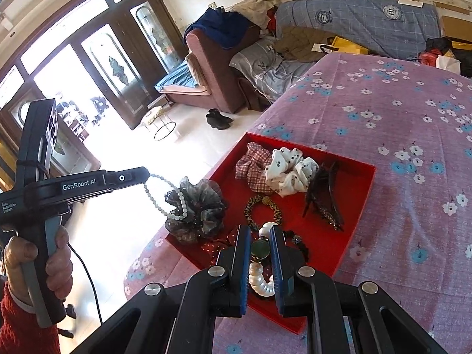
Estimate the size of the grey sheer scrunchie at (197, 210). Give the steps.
Actual size: about 8.6 cm
Opposite edges: (194, 184), (195, 242)
Apparent size = sqrt((195 - 194)^2 + (242 - 184)^2) = 58 px
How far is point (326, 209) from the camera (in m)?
0.247
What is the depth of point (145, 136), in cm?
254.0
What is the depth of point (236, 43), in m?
1.523
